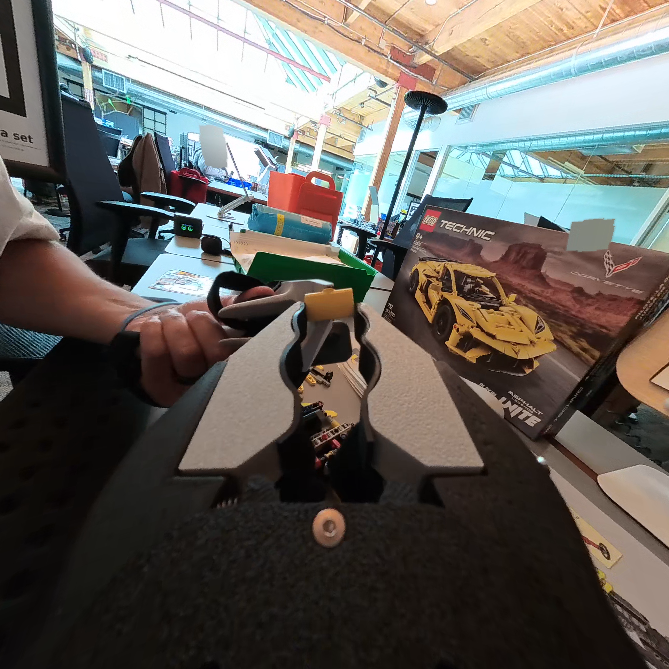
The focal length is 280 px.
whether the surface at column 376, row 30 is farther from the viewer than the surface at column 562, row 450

Yes.

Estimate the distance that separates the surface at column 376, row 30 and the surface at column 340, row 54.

2.4 feet

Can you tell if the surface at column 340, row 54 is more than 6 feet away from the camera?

Yes.

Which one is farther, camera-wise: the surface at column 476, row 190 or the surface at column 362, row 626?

The surface at column 476, row 190 is deeper.

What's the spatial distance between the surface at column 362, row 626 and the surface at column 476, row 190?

I'd say 19.7 feet.

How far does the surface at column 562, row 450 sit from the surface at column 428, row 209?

Roughly 1.5 feet.

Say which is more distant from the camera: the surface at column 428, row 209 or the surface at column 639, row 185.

My answer is the surface at column 639, row 185.

